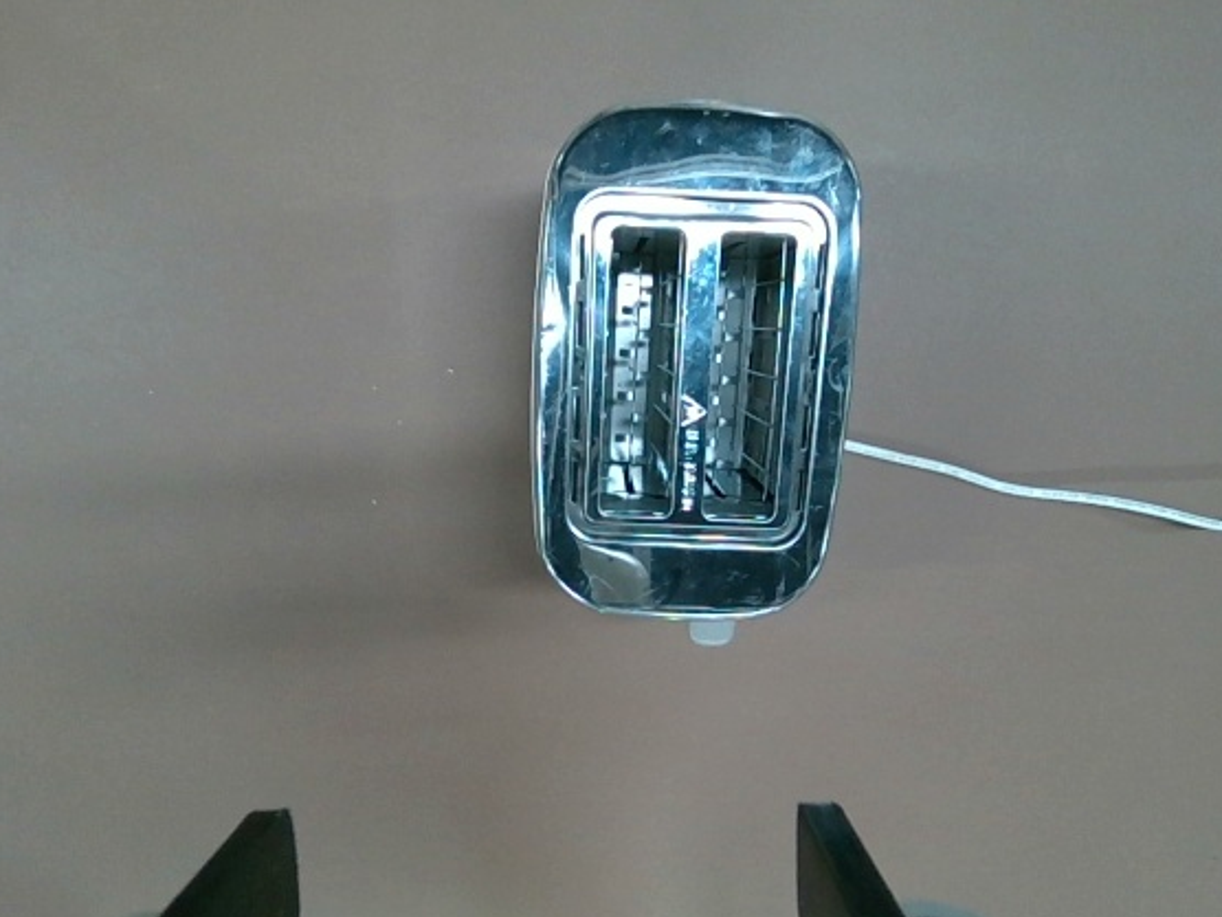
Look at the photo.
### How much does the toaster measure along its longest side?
about 24.2 cm

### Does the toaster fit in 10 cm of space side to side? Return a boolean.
false

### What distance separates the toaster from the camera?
about 41.0 cm

